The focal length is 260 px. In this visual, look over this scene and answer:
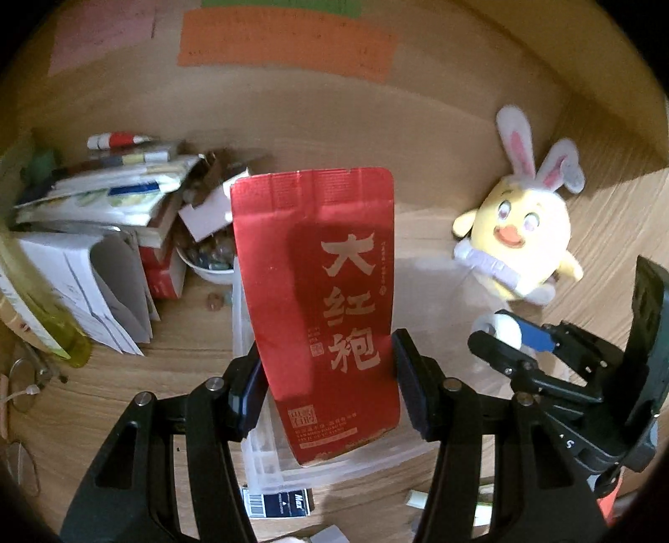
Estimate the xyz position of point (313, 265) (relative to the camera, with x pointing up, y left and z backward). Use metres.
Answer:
(0.002, 0.006, -0.081)

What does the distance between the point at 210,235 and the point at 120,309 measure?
0.109 m

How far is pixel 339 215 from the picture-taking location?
3.11 inches

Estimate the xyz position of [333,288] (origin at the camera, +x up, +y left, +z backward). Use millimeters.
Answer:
(-6, 0, -85)

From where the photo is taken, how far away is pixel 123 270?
0.146 metres

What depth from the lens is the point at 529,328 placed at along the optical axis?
153 millimetres

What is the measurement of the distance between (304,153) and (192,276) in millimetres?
185

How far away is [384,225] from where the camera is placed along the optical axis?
0.085 metres

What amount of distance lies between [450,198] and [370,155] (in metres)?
0.156

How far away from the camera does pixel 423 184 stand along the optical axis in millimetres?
323

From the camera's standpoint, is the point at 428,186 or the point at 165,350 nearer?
the point at 165,350

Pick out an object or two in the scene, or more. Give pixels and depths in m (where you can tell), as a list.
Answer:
- roll [504,330]: 0.149 m
- clear plastic bin [259,468]
- red foil tea pouch [322,284]: 0.083 m
- white bowl [213,267]: 0.211 m

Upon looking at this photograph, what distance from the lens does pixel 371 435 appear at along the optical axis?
4.12 inches

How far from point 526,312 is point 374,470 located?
0.375 m

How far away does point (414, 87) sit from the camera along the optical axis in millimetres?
218

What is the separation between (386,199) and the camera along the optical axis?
83 mm

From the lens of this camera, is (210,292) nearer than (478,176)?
Yes

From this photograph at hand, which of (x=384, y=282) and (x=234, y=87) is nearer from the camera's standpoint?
(x=384, y=282)
